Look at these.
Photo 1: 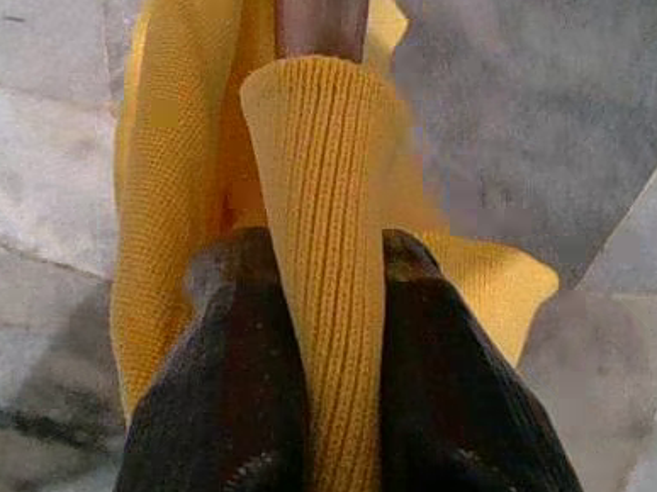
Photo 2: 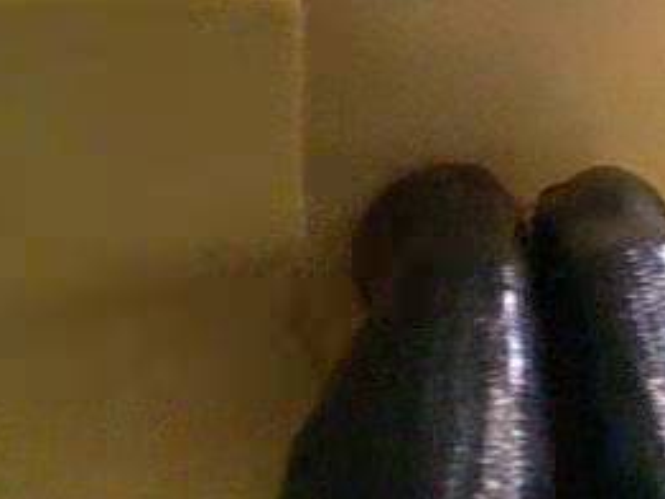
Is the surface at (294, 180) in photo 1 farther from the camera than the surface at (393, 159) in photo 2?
No.
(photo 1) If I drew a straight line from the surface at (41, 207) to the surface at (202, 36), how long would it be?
23.2 inches.
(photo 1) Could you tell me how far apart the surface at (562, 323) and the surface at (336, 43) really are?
25.9 inches.
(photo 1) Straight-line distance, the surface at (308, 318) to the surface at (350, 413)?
0.4 inches.
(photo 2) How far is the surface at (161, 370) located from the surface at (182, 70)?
1.0 inches.
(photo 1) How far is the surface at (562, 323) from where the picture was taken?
27.7 inches.
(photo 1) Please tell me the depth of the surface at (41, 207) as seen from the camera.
25.3 inches.
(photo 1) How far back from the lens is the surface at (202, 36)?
4.5 inches.
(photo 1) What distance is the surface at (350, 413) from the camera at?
2.4 inches.
